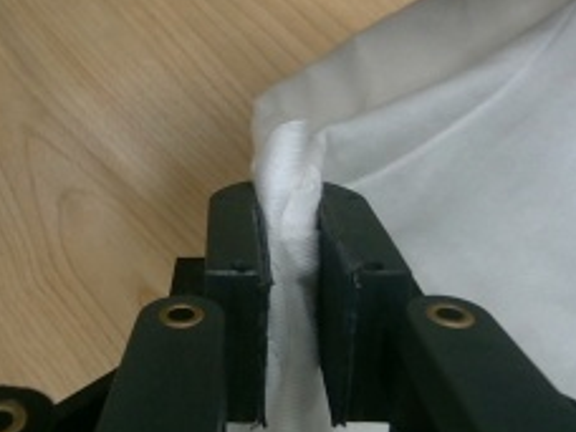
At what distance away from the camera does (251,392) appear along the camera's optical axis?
8.0cm

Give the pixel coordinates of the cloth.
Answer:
[557, 165]

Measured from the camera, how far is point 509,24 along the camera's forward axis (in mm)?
144

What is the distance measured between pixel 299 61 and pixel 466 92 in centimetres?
10.0

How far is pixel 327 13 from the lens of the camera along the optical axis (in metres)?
0.233

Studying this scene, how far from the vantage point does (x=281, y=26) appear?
0.224 m

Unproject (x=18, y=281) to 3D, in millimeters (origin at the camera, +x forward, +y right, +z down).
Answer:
(154, -78, 19)

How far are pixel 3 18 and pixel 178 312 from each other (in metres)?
0.190

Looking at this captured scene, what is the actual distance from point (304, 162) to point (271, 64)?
0.119 m

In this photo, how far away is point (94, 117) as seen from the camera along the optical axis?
187mm

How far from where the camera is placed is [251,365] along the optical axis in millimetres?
79

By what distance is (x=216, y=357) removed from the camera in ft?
0.202

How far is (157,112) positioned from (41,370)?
0.095 metres

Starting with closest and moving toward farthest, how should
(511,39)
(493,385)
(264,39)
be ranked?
(493,385) < (511,39) < (264,39)

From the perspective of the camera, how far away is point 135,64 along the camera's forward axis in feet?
0.664

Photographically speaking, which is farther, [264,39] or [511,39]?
[264,39]

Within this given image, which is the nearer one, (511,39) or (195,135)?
(511,39)

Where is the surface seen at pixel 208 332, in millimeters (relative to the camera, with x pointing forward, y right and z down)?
(66, -10, 14)
